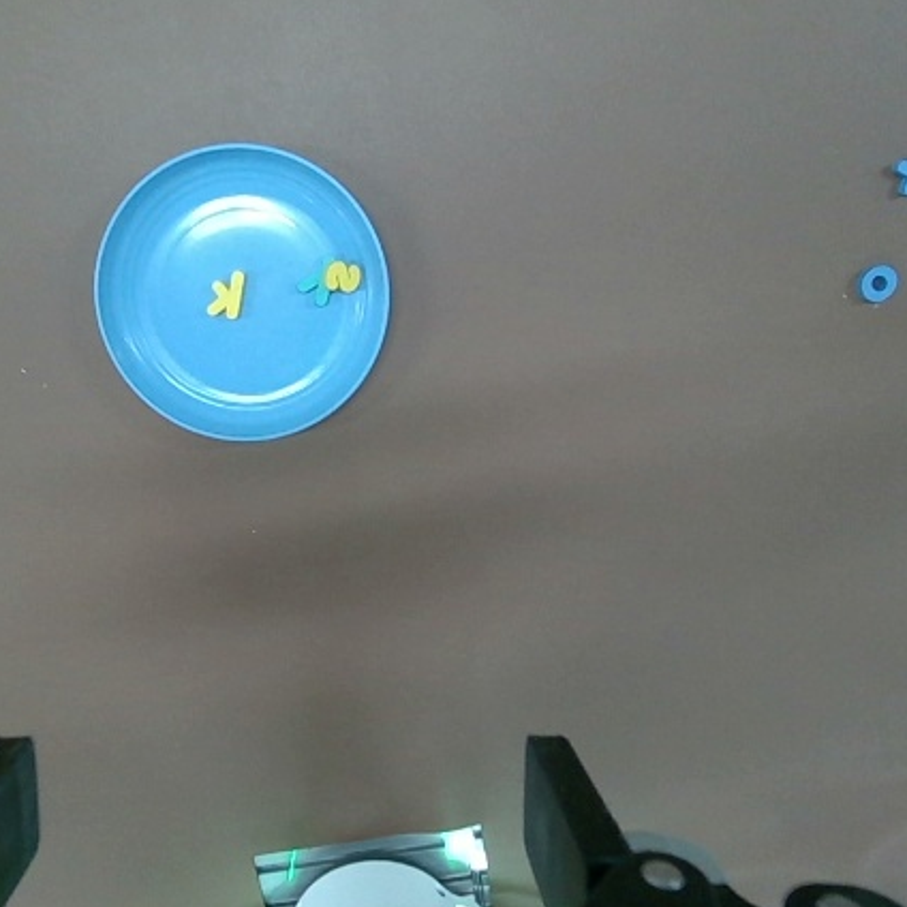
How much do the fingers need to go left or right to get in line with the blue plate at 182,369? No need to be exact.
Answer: Estimate: 4 in left.
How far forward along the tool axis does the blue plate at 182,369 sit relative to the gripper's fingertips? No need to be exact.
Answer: Estimated 17 in.
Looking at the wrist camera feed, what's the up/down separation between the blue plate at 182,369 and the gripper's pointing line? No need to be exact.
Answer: I'd say 3 in up.
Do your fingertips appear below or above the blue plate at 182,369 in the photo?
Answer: In the photo, the fingertips are below the blue plate at 182,369.
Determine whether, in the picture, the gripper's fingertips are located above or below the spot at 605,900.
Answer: In the picture, the gripper's fingertips are above the spot at 605,900.
